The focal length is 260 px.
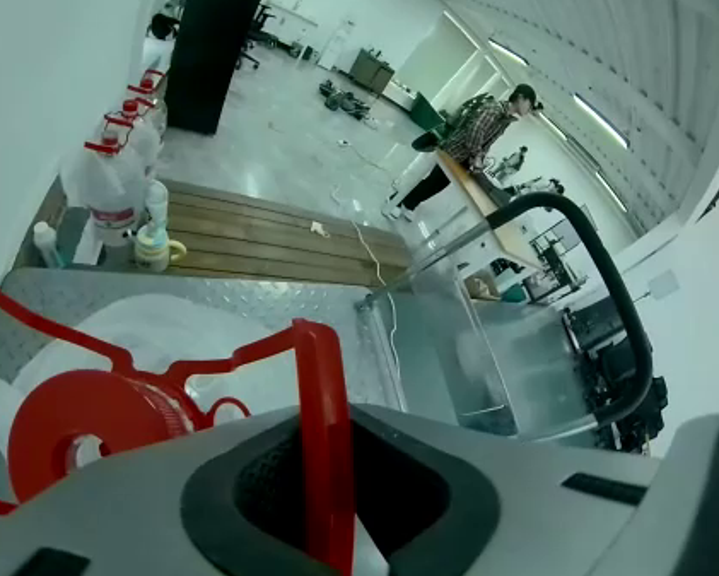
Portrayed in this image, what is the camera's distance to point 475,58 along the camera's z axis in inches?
178.94

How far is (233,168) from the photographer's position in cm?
146.4

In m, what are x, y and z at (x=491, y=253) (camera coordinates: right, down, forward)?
(0.836, -0.211, 1.567)

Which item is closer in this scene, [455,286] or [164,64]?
[455,286]

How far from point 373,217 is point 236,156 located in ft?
3.85

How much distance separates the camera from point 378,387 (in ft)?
2.49

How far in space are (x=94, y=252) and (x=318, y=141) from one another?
2.19m

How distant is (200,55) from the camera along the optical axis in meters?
1.00

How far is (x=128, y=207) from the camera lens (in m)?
0.72

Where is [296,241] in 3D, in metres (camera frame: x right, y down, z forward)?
(-0.330, -0.244, 1.311)

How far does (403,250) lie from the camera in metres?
1.88

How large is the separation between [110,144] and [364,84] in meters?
5.56

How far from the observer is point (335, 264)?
4.491ft

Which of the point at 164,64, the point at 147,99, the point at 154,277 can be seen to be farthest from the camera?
the point at 164,64

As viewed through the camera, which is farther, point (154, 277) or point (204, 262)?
point (204, 262)

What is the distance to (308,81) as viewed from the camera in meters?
3.21

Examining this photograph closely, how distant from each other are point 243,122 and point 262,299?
1.95 meters

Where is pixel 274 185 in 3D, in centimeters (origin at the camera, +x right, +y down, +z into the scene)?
(-57.0, -70.2, 161.1)

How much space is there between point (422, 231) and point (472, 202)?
965 millimetres

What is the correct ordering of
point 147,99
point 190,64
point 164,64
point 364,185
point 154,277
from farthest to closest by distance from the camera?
point 364,185
point 164,64
point 190,64
point 147,99
point 154,277

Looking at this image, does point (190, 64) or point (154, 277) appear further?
point (190, 64)

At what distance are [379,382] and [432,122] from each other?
5.90 m

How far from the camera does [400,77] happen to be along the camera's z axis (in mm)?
4744
